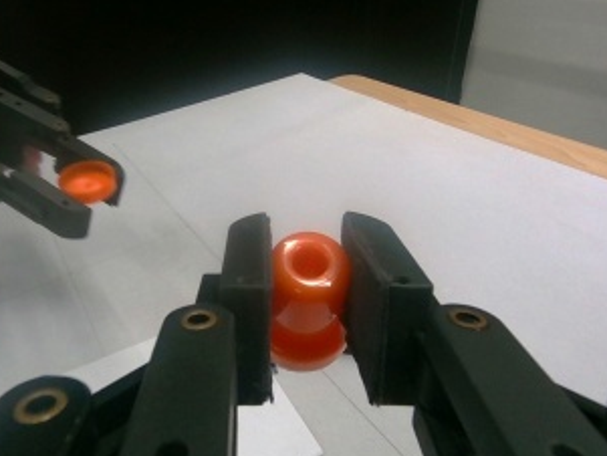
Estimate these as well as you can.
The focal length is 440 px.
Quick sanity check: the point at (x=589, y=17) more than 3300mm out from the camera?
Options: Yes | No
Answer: No
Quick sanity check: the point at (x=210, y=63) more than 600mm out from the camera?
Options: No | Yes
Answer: Yes
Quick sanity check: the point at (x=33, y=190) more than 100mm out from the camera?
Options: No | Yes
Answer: Yes
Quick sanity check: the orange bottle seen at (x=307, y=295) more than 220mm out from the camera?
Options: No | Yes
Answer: No
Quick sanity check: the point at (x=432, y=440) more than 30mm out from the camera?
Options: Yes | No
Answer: Yes
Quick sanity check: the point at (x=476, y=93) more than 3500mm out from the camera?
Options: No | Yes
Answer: No
